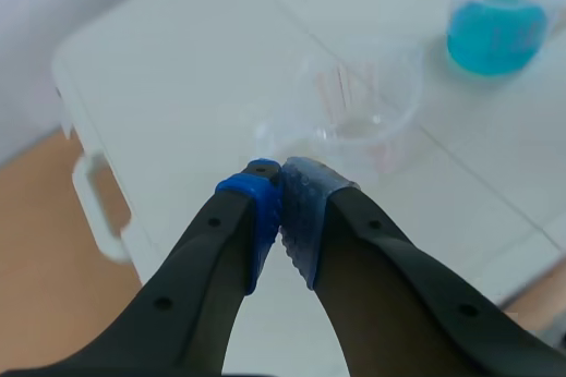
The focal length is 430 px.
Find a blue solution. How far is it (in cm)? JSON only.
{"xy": [496, 32], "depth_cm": 33.7}
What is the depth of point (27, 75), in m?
0.726
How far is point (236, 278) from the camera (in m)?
0.096
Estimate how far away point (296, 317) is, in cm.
31.7
